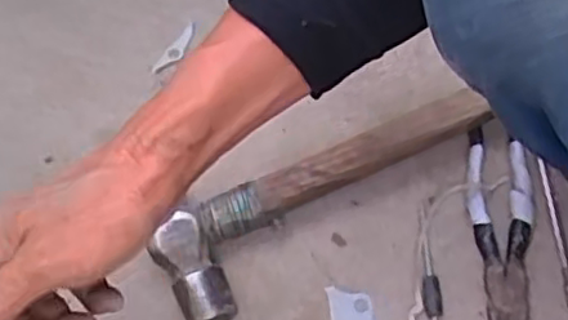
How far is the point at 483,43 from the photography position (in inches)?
11.78

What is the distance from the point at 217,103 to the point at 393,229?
0.855ft

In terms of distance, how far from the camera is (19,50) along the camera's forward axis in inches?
27.51

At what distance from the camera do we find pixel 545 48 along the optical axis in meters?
0.277

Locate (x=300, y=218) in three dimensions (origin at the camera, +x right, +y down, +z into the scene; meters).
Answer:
(0.013, 0.045, 0.613)

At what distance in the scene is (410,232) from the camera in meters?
0.616

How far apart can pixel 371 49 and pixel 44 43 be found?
370 millimetres

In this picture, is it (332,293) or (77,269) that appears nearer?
(77,269)

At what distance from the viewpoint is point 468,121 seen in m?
0.610

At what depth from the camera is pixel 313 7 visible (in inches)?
15.81

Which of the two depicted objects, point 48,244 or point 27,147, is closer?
point 48,244

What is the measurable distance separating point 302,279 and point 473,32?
0.334 metres

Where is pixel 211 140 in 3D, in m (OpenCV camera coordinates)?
(-0.036, -0.010, 0.408)

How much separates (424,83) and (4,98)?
0.353 meters

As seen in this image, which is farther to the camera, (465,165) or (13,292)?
(465,165)

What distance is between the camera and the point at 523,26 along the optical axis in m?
0.282

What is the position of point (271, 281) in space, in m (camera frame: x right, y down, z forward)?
(-0.009, 0.090, 0.599)

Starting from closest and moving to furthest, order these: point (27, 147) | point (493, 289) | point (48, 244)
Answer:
point (48, 244)
point (493, 289)
point (27, 147)

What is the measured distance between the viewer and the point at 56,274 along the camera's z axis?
37.8cm

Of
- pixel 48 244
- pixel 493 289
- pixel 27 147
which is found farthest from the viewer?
pixel 27 147

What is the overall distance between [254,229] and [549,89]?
0.347m

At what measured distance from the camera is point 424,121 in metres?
0.607

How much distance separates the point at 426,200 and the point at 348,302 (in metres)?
0.104
